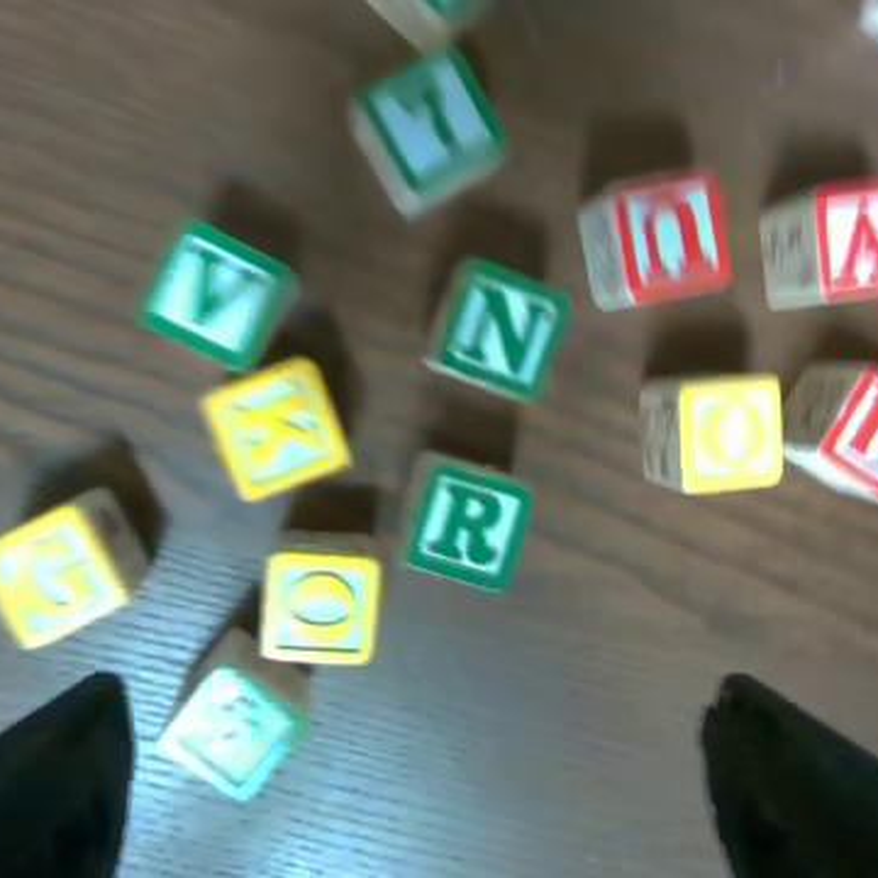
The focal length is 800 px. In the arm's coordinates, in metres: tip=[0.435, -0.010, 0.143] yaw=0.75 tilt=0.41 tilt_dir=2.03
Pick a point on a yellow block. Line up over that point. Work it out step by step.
Yellow block: pixel (323, 586)
Spot straight below the gripper: (349, 519)
Error right in the image ≈ -0.008 m
Error up in the image ≈ -0.013 m
Image right, in the arm's axes = (cos(yaw), sin(yaw)) = (cos(0.75), sin(0.75)) = (0.732, 0.682)
Image up, in the arm's axes = (-sin(yaw), cos(yaw)) = (-0.682, 0.732)
Move = error right * image right + error up * image up = -0.008 * (0.732, 0.682) + (-0.013) * (-0.682, 0.732) = (0.003, -0.015) m
Target = tip + move = (0.435, -0.010) + (0.003, -0.015) = (0.438, -0.025) m
Length of the move = sqrt(0.003^2 + (-0.015)^2) = 0.015 m
Already lined up (within 0.02 m)? 0.015 < 0.02, so yes
